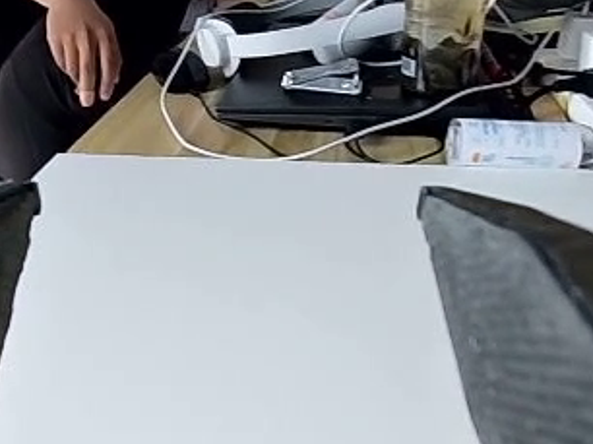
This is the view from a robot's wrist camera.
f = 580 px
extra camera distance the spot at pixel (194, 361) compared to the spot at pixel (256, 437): 40 mm
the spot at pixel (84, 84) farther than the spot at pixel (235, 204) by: 283 mm
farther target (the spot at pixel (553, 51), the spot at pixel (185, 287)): the spot at pixel (553, 51)
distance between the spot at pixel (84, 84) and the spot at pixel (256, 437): 607 mm
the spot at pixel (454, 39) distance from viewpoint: 542 mm
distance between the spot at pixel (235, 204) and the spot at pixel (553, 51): 378 mm
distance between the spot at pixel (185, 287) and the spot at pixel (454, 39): 346 mm
